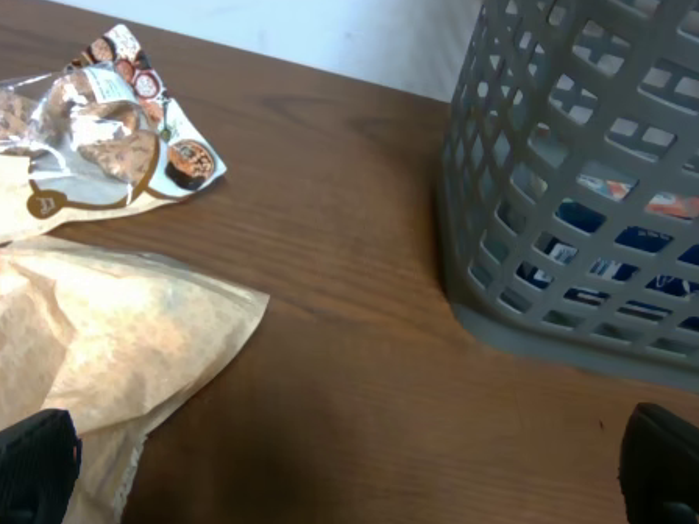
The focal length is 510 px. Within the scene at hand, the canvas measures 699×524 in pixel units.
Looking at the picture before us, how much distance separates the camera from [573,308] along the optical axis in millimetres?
297

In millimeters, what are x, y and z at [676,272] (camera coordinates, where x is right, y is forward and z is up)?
(170, 274, -5)

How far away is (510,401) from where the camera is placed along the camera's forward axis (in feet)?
1.024

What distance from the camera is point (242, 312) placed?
271 millimetres

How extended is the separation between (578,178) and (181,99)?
1.147ft

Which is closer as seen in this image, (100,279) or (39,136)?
(100,279)

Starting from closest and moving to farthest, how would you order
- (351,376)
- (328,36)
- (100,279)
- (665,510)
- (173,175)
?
(665,510), (100,279), (351,376), (173,175), (328,36)

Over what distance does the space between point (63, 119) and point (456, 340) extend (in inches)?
11.79

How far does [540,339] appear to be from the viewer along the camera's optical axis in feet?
1.080

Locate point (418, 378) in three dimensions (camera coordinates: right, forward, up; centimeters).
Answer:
(4.1, 30.5, -6.9)

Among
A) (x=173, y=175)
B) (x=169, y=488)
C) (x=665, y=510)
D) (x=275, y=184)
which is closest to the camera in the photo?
(x=665, y=510)

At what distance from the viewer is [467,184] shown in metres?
0.331

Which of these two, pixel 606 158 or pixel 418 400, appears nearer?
pixel 606 158

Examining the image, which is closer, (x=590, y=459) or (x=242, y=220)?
(x=590, y=459)

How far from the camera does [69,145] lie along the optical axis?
32.6cm

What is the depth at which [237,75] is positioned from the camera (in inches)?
19.86

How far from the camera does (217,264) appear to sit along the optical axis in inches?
12.77

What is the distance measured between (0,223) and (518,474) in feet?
1.092

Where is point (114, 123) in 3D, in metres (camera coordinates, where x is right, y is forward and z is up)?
(-0.162, 0.338, 0.095)

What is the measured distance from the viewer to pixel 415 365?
311mm

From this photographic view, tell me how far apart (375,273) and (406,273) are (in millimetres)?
24

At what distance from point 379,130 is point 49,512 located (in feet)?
1.509

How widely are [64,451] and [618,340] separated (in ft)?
1.030
